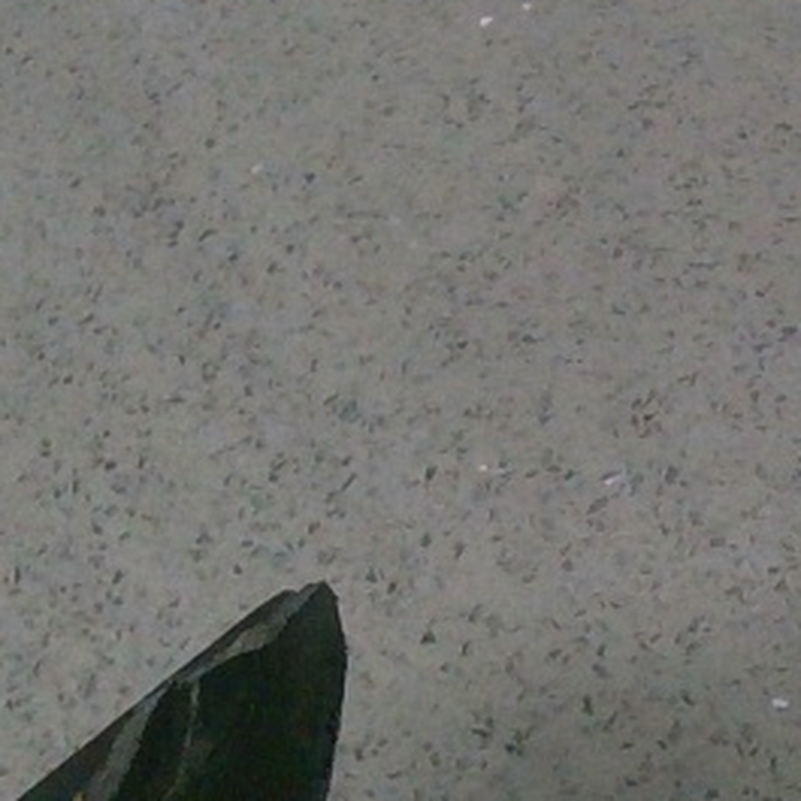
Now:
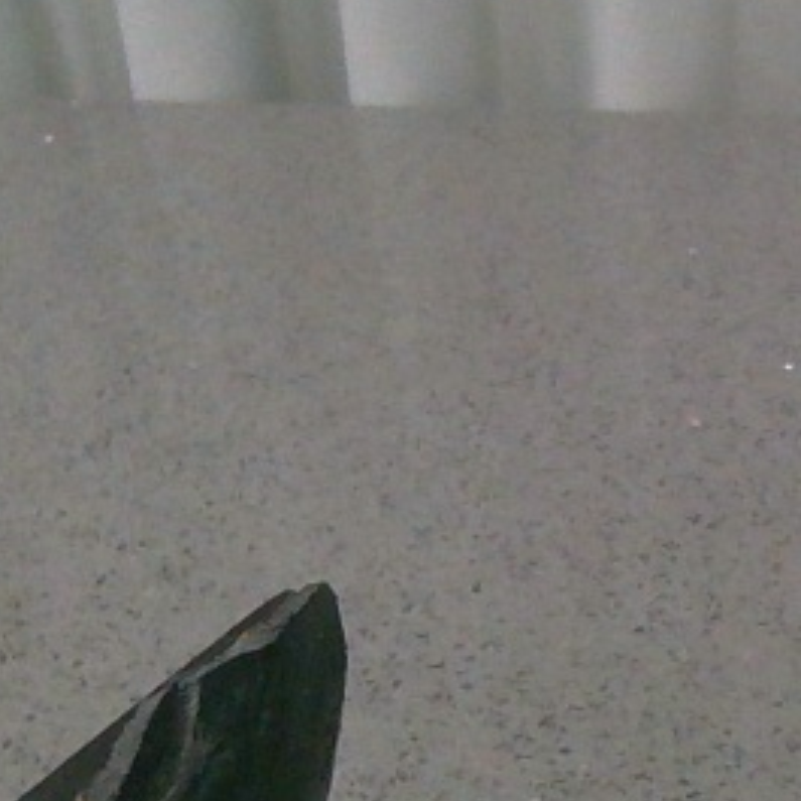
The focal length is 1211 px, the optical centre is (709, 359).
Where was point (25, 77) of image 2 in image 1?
out of view
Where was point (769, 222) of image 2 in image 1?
out of view
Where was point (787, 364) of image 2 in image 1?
[645, 292]
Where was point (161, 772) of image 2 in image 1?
on the gripper
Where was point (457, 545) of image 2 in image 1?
out of view
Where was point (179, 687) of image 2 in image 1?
on the gripper
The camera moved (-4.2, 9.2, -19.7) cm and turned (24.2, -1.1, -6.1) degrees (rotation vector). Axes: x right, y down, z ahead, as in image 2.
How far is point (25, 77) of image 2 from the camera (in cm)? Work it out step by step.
In image 1: out of view, so can't triangulate
Depth ≈ 72.7 cm
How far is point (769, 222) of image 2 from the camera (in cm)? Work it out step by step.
In image 1: out of view, so can't triangulate
Depth ≈ 56.3 cm
